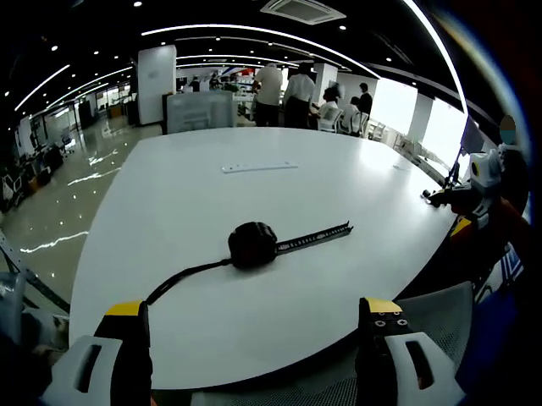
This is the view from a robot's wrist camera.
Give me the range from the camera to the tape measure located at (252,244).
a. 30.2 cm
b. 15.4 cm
a
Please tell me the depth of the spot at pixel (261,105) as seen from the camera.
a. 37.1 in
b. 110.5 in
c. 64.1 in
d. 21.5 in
b
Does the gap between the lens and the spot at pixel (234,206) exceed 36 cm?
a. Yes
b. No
a
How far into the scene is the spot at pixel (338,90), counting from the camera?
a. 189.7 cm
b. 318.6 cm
b
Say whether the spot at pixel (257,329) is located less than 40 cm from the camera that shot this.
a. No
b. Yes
b
